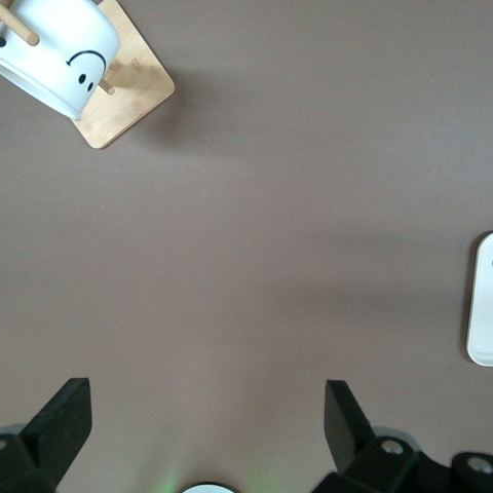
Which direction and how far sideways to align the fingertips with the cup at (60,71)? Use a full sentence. Relative to the jaws, the side-to-side position of the cup at (60,71) is 13.1 cm left.
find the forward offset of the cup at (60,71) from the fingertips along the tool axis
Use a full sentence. Looking down the gripper's axis, the fingertips are behind the cup at (60,71) by 17.5 cm.
